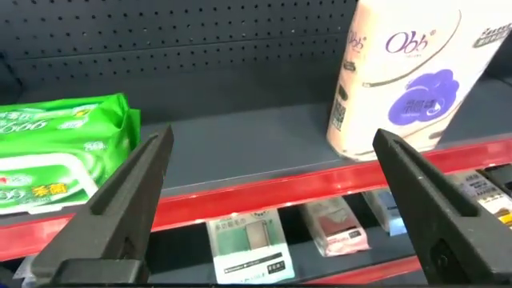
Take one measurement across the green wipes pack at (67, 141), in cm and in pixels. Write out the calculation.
Real size ≈ 10.7 cm
Edges: (63, 99), (74, 205)
Size in the image = sqrt((74 - 63)^2 + (205 - 99)^2) = 107 px
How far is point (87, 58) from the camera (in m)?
0.46
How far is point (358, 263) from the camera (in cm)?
64.2
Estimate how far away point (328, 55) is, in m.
0.54
